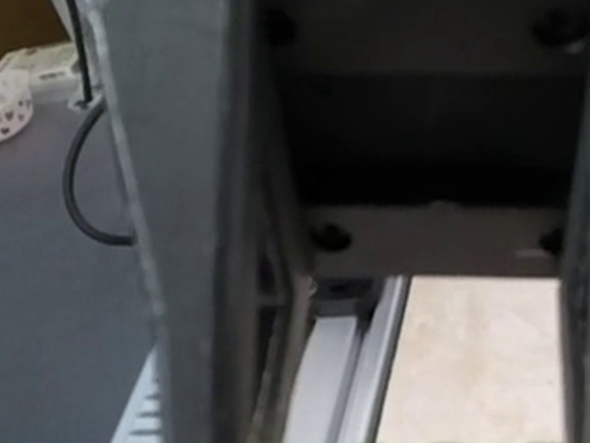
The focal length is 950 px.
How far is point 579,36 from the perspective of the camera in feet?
0.406

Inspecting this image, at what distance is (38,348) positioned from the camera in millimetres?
527

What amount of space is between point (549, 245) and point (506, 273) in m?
0.010

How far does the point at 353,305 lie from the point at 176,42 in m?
0.353

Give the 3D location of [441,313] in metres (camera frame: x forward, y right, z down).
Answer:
(0.447, 0.069, 0.043)

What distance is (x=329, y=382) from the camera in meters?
0.435

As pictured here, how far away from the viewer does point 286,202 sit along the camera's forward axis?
5.82 inches

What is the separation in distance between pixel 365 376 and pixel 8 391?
20.4cm

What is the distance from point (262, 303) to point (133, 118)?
0.037 meters

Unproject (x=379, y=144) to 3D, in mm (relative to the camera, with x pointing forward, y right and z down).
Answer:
(151, 13, -12)

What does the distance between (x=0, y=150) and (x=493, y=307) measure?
45.0 centimetres

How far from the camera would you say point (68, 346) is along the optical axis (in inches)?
20.46

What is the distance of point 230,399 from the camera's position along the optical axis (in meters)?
0.106

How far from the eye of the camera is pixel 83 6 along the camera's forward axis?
0.735 m

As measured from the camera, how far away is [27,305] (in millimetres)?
563

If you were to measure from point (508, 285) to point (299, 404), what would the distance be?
0.115 metres

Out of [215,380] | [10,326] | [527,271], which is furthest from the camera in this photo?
[10,326]

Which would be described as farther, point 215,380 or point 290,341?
point 290,341

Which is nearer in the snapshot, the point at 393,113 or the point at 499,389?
the point at 393,113

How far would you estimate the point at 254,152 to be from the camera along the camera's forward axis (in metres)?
0.120

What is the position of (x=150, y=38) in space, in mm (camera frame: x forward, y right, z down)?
(118, -18, -23)

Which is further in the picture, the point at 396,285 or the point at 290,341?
the point at 396,285

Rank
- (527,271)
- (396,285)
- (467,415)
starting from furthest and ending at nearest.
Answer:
(396,285) → (467,415) → (527,271)
